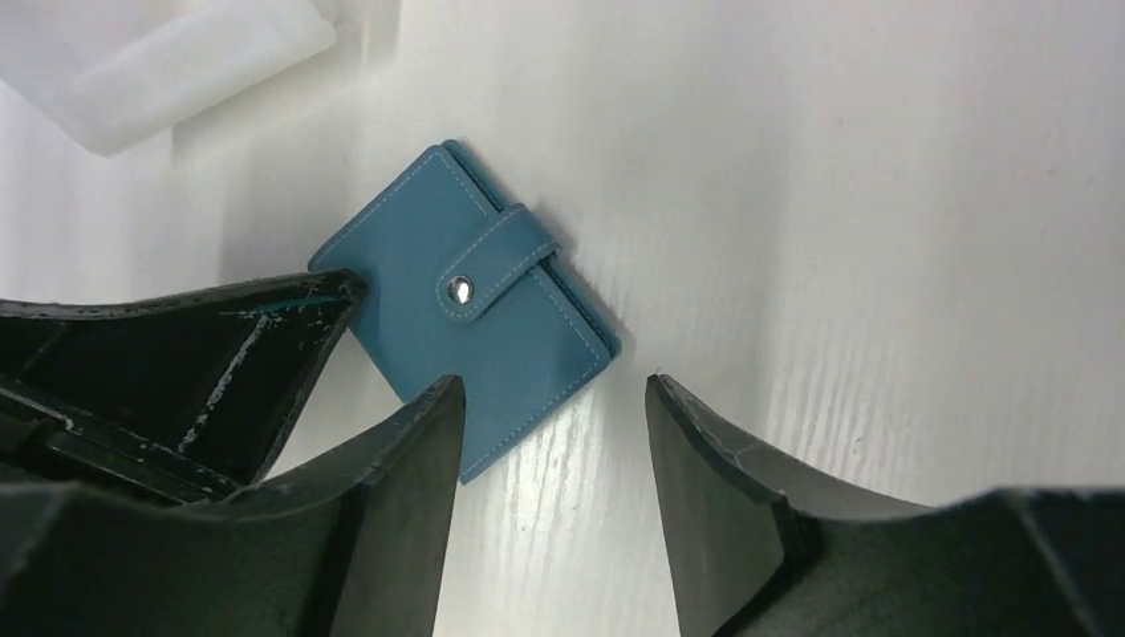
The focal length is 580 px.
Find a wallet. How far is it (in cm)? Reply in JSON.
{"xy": [474, 312], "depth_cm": 20.4}
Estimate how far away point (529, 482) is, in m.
0.212
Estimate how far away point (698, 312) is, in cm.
19.4
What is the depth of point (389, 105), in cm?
22.8
